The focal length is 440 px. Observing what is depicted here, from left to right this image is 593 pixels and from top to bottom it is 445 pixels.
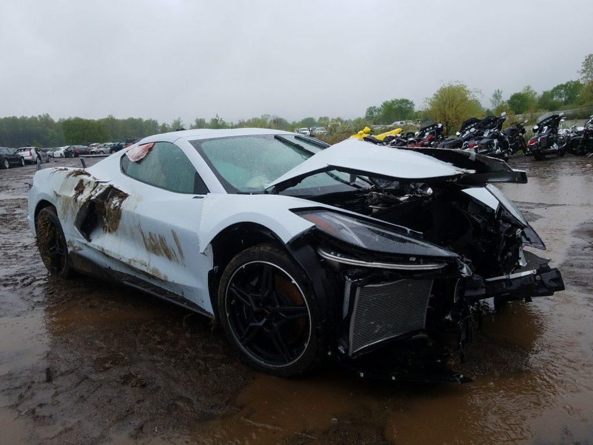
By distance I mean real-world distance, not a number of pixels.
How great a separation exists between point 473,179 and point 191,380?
199 centimetres

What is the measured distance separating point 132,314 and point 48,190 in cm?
156

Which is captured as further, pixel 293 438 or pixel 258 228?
pixel 258 228

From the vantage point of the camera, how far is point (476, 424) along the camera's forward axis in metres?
2.02

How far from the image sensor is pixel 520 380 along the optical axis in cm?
235

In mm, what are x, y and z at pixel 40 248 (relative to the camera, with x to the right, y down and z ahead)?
(-2544, 262, 4398)

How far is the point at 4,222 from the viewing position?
8.17 metres

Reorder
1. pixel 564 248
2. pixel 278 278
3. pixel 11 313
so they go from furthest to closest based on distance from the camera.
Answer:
pixel 564 248, pixel 11 313, pixel 278 278

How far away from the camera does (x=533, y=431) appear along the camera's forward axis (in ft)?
6.40

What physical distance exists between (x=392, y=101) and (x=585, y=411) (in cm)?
7511

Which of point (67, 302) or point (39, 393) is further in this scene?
point (67, 302)

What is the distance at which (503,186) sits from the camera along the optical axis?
32.8ft

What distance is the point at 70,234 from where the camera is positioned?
3881mm

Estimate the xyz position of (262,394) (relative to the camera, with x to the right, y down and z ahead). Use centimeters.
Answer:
(-18, 91, 234)

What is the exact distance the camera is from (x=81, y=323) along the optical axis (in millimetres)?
3455

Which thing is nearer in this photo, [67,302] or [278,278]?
[278,278]

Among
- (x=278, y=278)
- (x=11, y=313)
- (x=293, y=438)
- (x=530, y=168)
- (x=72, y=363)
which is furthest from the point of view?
(x=530, y=168)

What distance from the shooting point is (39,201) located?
4.28 metres

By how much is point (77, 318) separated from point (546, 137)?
14.7m

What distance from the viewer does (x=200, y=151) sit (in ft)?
10.4

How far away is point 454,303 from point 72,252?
328 cm

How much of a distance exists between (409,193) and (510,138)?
537 inches

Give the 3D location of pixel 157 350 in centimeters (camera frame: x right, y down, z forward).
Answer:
(-91, 84, 290)
